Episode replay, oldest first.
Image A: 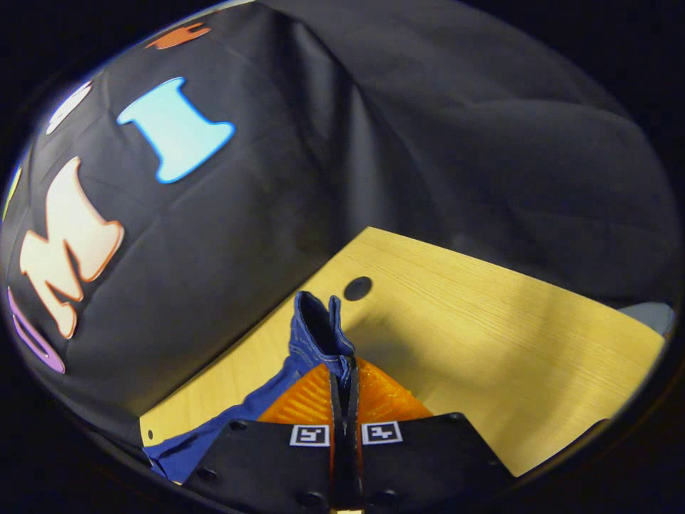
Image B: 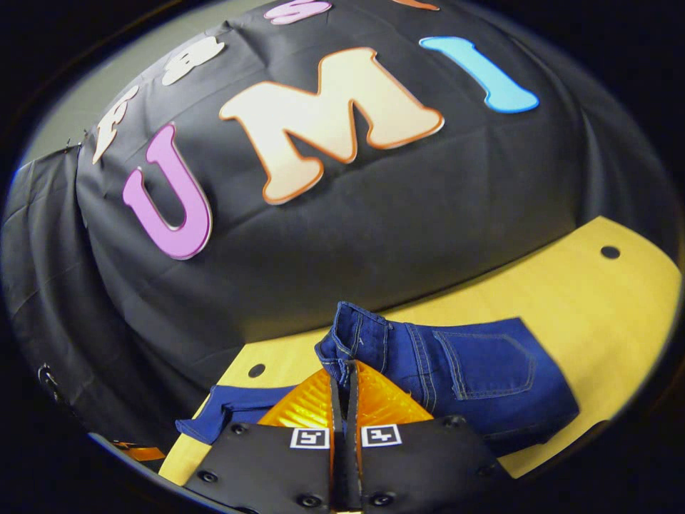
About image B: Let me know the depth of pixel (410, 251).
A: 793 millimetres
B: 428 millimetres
B
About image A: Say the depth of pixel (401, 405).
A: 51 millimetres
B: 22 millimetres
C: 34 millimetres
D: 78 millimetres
D
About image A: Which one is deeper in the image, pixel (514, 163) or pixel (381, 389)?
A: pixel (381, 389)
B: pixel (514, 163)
B
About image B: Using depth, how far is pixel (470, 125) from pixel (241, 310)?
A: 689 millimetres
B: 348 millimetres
A
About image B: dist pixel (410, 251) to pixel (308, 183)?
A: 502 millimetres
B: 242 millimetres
B
